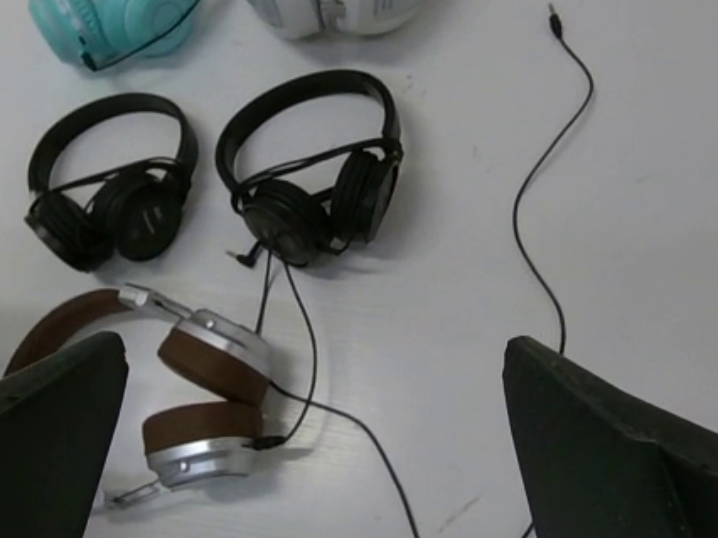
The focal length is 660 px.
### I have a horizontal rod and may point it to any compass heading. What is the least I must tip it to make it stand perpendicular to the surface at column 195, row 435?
About 87°

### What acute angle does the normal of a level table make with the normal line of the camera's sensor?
About 22°

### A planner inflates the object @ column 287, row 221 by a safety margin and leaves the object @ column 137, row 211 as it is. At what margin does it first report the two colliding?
About 2.0 centimeters

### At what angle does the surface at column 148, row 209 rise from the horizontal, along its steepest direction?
About 74°

